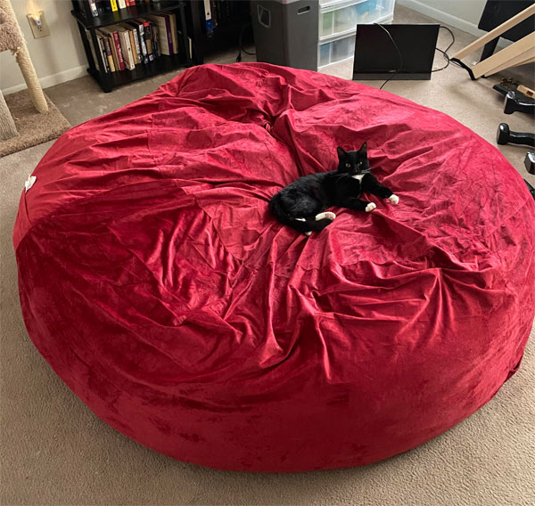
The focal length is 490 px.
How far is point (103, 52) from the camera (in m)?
2.658
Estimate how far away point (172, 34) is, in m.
2.824
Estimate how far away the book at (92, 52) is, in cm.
271.6
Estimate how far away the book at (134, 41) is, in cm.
273.0
